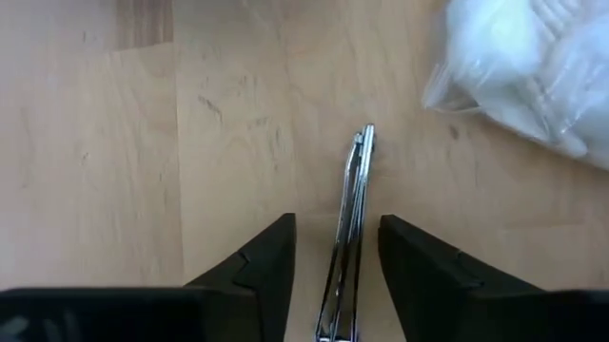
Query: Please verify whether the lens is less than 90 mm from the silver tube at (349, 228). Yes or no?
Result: no
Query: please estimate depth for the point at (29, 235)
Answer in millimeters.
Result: 127
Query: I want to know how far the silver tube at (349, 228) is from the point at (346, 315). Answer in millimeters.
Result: 34
